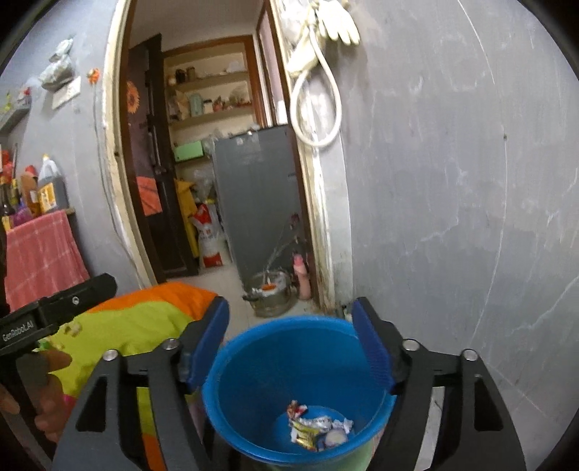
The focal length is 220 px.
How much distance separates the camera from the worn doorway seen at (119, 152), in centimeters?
59.7 centimeters
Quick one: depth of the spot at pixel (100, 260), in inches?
25.2 inches
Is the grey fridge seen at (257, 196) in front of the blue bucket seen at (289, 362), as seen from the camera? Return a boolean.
False
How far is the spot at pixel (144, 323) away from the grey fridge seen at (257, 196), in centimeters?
93.5 centimeters
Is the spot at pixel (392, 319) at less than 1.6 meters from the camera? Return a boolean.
True
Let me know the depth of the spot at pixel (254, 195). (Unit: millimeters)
1116 millimeters
